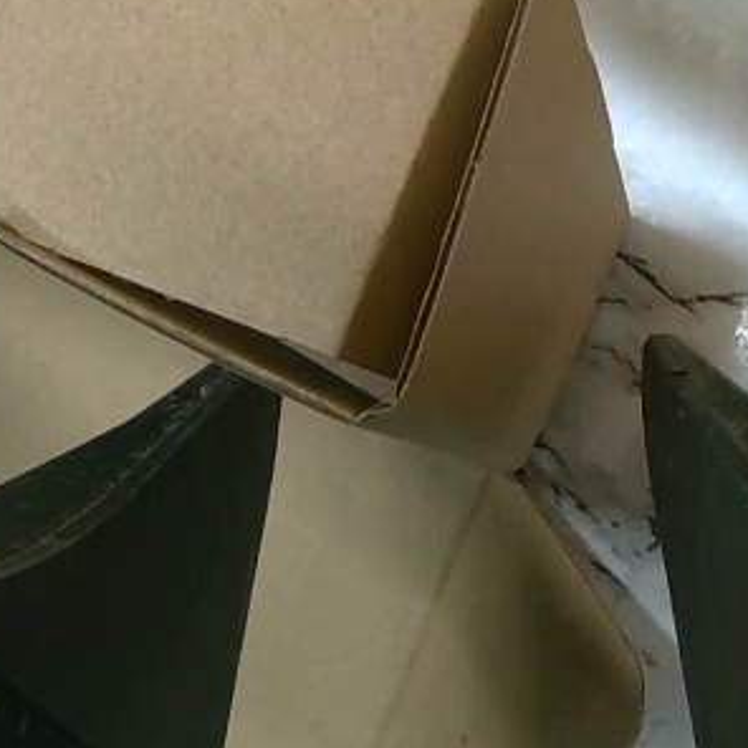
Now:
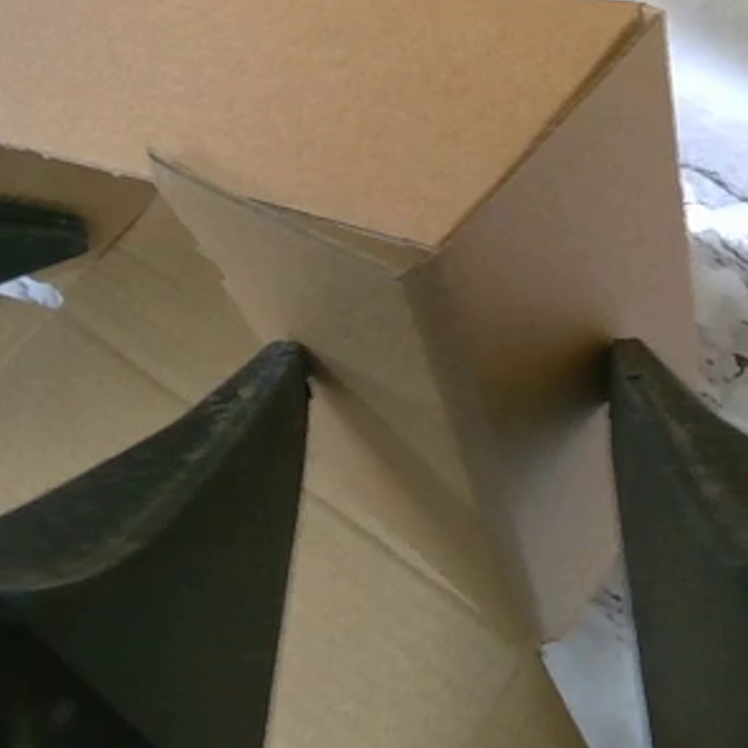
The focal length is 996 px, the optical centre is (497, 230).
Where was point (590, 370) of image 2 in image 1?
moved
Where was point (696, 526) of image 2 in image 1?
on the gripper
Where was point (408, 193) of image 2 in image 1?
moved
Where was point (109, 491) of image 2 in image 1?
on the gripper
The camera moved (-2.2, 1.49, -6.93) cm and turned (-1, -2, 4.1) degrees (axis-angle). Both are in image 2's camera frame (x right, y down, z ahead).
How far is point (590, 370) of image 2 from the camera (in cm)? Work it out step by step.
Same point in image 1: it moved, so can't triangulate
Estimated depth ≈ 14.7 cm
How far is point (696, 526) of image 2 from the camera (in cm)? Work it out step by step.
Same point in image 1: it moves with the camera, so can't triangulate
Estimated depth ≈ 8.1 cm
